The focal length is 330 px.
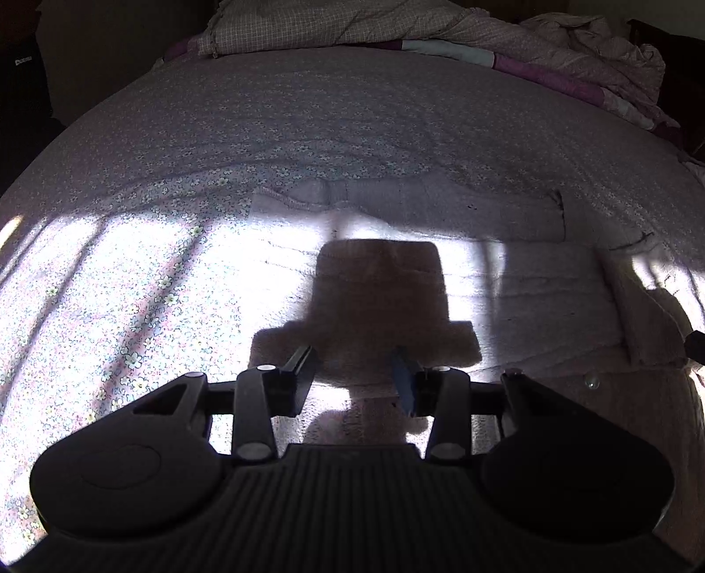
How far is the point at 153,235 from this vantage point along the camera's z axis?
24.8cm

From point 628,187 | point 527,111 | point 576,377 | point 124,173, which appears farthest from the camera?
point 527,111

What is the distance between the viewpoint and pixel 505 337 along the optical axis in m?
0.205

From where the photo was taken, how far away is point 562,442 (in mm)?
54

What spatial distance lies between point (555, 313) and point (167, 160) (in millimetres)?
425

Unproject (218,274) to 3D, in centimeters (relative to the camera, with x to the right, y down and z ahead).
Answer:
(-9.6, -0.2, 22.4)

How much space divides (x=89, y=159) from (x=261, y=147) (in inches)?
11.09

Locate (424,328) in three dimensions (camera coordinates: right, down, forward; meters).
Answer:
(0.047, 0.033, 0.208)

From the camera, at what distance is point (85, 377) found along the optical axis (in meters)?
0.163

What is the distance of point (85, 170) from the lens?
32.3 cm

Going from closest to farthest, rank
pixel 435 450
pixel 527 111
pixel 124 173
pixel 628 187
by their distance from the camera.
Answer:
pixel 435 450 < pixel 124 173 < pixel 628 187 < pixel 527 111

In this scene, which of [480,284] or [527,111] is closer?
[480,284]

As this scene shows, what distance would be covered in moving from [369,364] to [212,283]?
0.399 ft

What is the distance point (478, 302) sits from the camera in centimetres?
22.4

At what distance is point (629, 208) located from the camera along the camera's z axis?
1.095 ft

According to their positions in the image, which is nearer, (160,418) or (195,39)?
(160,418)

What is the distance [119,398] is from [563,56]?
1.290m

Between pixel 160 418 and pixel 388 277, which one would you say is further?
pixel 388 277

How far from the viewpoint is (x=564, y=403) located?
7.1 centimetres

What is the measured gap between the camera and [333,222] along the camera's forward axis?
0.259 m

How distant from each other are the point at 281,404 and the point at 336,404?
0.077m

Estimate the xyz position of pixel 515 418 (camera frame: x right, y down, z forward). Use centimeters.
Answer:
(4.0, 3.5, 6.9)

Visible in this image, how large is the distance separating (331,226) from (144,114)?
44.9cm
